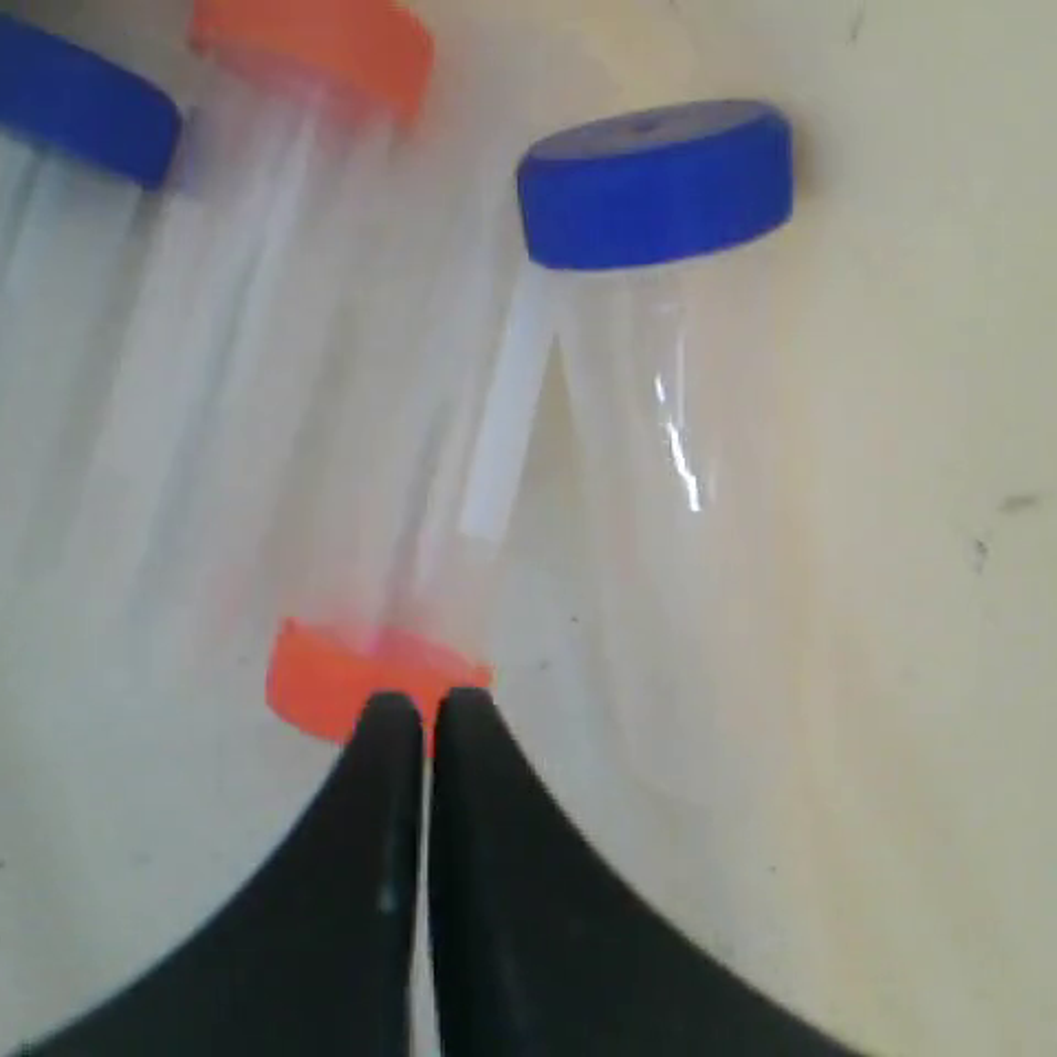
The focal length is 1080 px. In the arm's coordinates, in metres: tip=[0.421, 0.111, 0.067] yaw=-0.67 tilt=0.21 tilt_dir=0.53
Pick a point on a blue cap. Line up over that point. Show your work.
Blue cap: pixel (3, 71)
Spot straight below the gripper: (398, 604)
Gap right in the image ≈ -0.054 m
Gap up in the image ≈ 0.080 m
Image right, in the arm's axes = (cos(yaw), sin(yaw)) = (cos(-0.67), sin(-0.67)) = (0.784, -0.621)
Image up, in the arm's axes = (-sin(yaw), cos(yaw)) = (0.621, 0.784)
Move = gap right × image right + gap up × image up = -0.054 × (0.784, -0.621) + 0.080 × (0.621, 0.784) = (0.007, 0.096) m
New position = tip + move = (0.421, 0.111) + (0.007, 0.096) = (0.428, 0.207) m
Length of the move = √(0.007² + 0.096²) = 0.096 m
Lined up before the move (within 0.02 m)? 0.096 ≥ 0.02, so no
